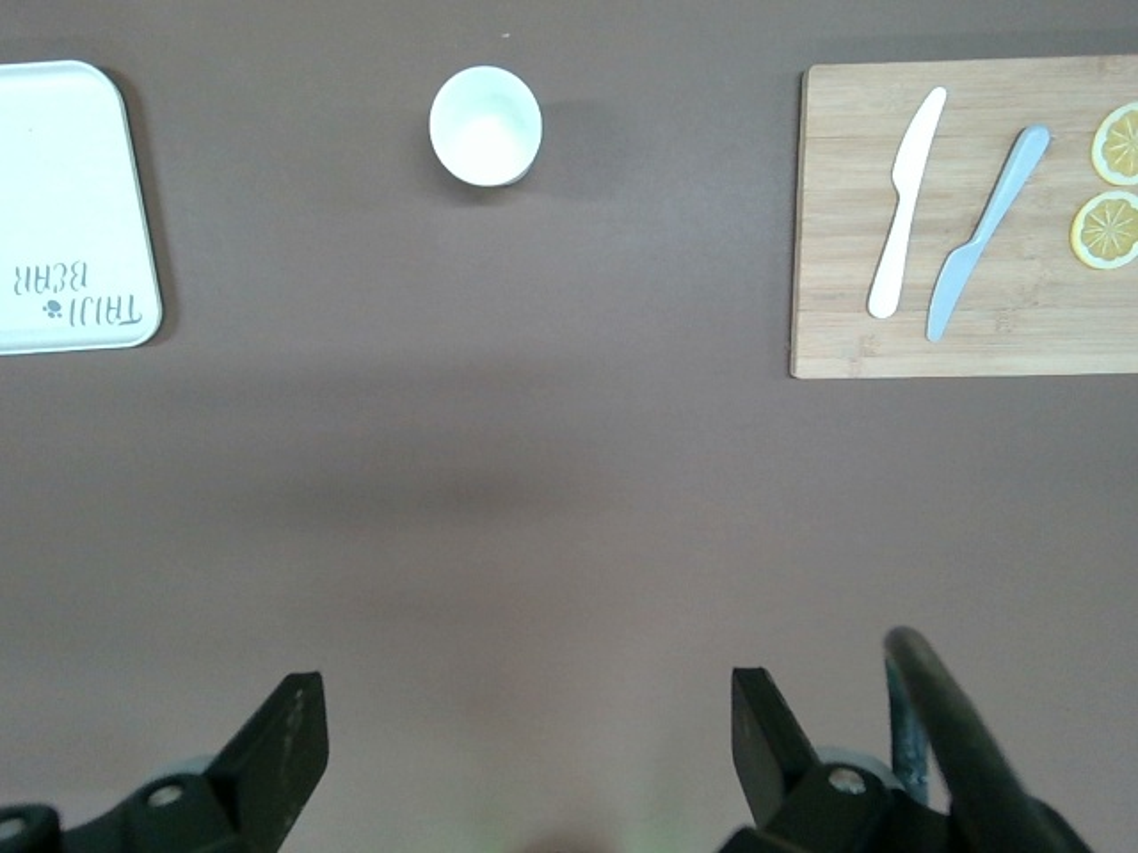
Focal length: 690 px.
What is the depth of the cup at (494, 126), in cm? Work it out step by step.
Real size ~ 7.7 cm
Edges: (429, 126), (541, 126)
Size in the image = 541 - 429 = 112 px
Depth = focal length * real size / size in the image = 690 * 7.7 / 112 = 47.4 cm
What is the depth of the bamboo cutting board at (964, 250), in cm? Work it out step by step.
Real size ~ 23.7 cm
Edges: (964, 61), (964, 375)
Size in the image = 375 - 61 = 314 px
Depth = focal length * real size / size in the image = 690 * 23.7 / 314 = 52.1 cm
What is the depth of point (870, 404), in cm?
57.6
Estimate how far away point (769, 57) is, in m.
0.523
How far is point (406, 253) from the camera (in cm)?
56.1
